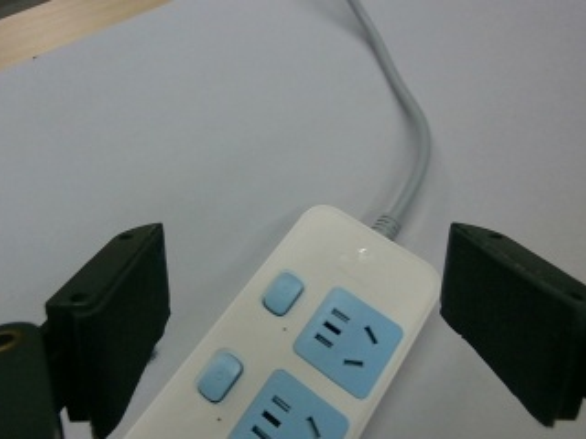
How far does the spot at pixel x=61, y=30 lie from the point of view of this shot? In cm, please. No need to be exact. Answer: about 33 centimeters
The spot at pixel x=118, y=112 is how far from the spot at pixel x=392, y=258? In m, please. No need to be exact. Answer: about 0.20 meters
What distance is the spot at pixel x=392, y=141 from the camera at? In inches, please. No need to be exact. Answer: about 10 inches
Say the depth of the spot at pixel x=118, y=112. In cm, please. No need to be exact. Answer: about 26 centimeters
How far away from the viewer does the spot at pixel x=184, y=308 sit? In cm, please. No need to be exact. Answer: about 20 centimeters
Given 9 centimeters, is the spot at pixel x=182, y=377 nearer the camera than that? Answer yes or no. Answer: no
